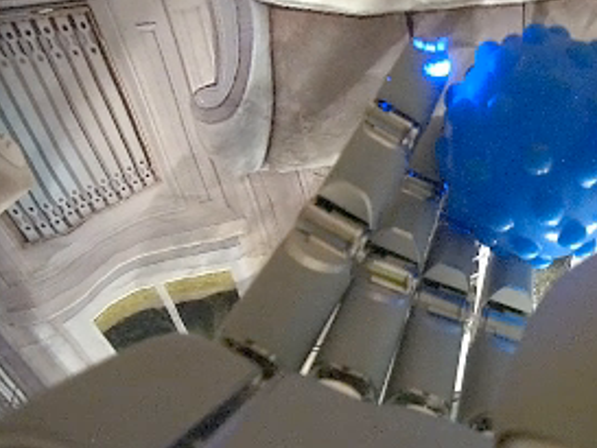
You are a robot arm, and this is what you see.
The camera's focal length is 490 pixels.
From where this photo was taken, how far away is pixel <211, 326>, in mm? No need to be exact. Answer in JSON. -> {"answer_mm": 731}
Checking: how far is pixel <68, 147> from my camera right now, in mm? No need to be exact. Answer in JSON. -> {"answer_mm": 560}
the camera and pixel <309, 145> less than 200 mm apart? Answer in JSON. -> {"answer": false}
Pixel <110, 22>: more than 1000 mm from the lens or not? Answer in JSON. -> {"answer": false}
What's the depth to pixel <272, 186>, in mm? No need to be exact. Answer in JSON. -> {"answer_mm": 637}
So how far away from us is pixel <14, 269> in this picture, in mm? No need to be exact. Answer in JSON. -> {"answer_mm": 605}
